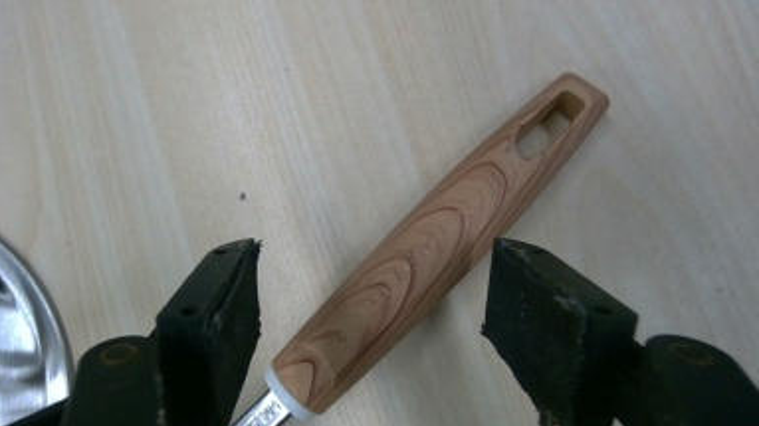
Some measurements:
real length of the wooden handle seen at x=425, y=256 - 4.9 inches
